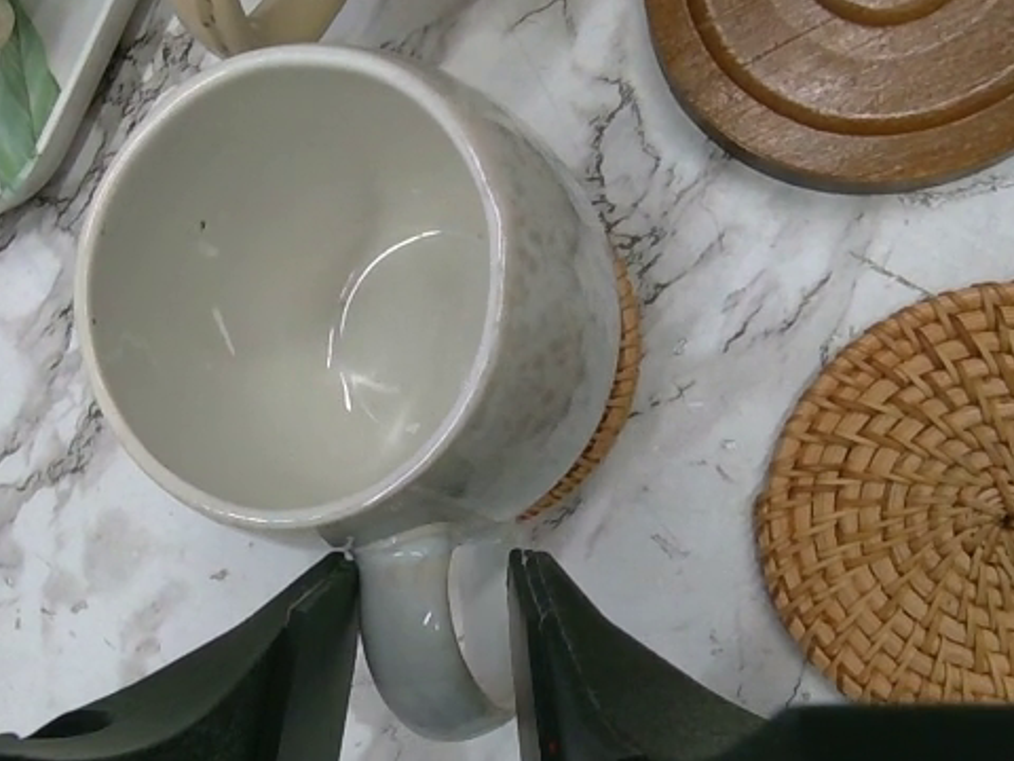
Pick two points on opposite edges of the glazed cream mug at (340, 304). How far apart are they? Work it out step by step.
Actual size: about 9.3 cm
Edges: (147, 118), (539, 497)
Size in pixels = sqrt((539 - 147)^2 + (497 - 118)^2) = 545 px
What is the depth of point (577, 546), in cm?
21.5
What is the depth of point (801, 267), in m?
0.20
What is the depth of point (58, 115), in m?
0.23
